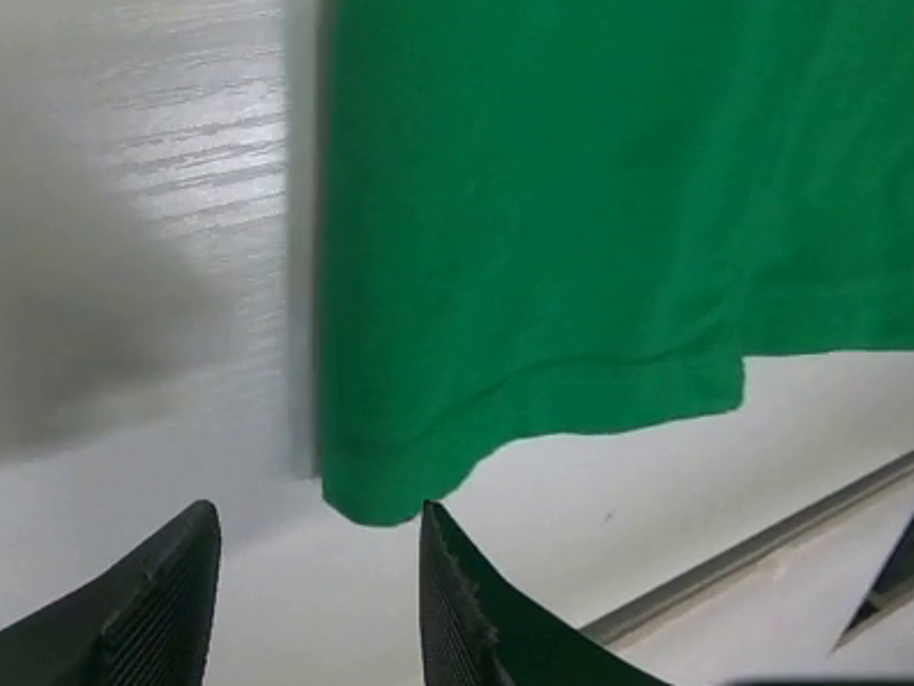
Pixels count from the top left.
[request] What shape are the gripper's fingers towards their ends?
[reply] The gripper's fingers taper to narrow, rounded tips.
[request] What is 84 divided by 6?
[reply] 84 divided by 6 is 14.
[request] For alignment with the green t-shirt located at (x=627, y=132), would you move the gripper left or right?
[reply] right
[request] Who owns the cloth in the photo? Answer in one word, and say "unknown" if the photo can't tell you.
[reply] Unknown
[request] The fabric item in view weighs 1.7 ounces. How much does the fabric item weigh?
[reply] The fabric item weighs 1.7 ounces.
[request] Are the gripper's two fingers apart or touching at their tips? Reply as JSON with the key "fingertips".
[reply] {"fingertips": "apart"}
